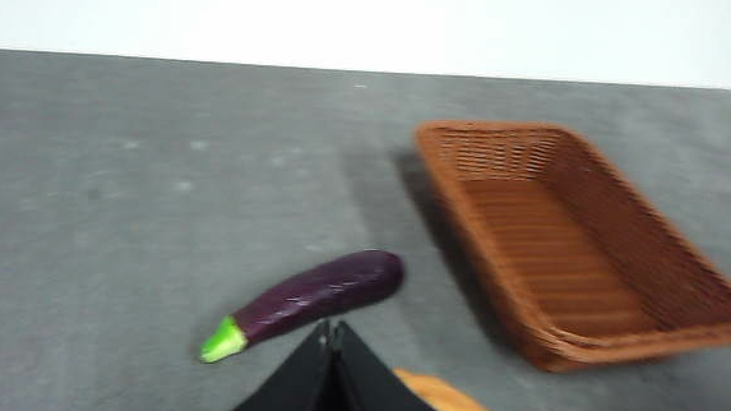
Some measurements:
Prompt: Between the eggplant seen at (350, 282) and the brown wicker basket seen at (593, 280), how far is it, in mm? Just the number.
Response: 241

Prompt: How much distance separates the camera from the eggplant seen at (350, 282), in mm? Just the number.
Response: 428

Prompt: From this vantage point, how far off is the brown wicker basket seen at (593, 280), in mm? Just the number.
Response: 523

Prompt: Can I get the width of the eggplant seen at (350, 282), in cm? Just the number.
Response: 3.4

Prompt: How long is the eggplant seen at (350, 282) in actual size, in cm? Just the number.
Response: 15.4

